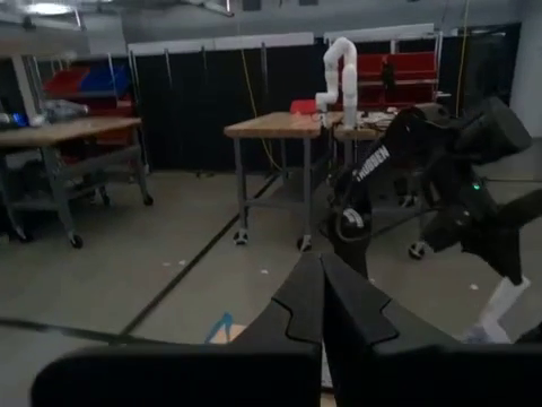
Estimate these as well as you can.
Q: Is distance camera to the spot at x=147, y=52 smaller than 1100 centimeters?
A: yes
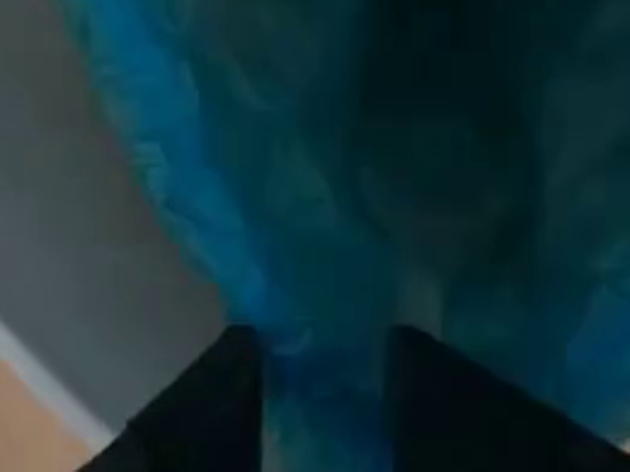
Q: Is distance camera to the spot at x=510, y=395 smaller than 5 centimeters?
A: no
